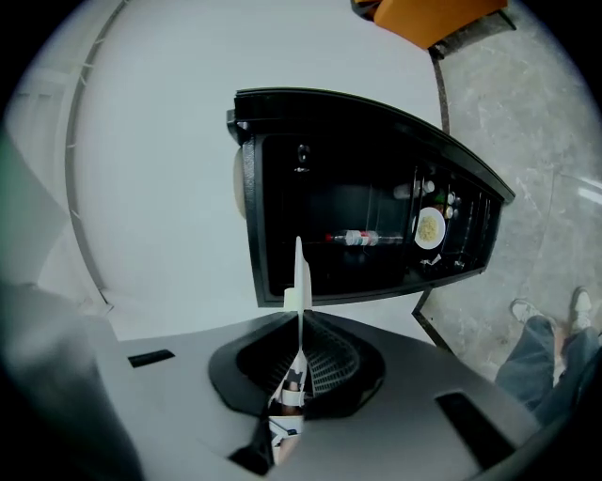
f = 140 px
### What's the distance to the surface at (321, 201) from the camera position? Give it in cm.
53.7

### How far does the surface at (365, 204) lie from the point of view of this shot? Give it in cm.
55.1

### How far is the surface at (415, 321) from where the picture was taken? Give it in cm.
81.1

